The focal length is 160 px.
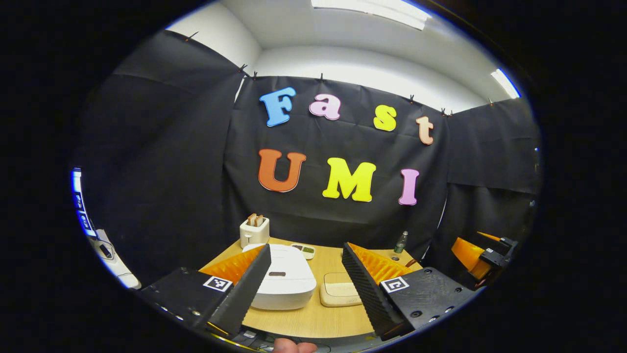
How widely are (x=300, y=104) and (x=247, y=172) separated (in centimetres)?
64.1

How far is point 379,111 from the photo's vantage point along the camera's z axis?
3.113ft

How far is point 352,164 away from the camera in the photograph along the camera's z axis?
3.222 feet

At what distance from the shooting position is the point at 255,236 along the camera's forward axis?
0.67m

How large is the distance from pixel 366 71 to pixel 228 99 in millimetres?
1159

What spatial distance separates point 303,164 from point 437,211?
3.411 feet

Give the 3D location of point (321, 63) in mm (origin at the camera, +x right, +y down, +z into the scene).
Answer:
(70, -1128, 998)

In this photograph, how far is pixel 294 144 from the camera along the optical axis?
0.99 m

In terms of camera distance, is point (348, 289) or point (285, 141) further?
point (285, 141)

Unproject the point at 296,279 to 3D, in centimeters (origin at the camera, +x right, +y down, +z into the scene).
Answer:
(-4.2, 28.5, 31.2)

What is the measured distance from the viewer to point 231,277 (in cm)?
7.5

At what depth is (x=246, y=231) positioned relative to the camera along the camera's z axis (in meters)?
0.67

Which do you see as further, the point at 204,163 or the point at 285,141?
the point at 285,141

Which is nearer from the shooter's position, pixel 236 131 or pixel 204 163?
pixel 204 163

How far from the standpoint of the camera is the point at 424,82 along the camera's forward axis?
35.41 inches

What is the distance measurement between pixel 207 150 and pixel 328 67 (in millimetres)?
1178

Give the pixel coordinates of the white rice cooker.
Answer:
(284, 282)

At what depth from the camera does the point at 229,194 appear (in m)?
0.96
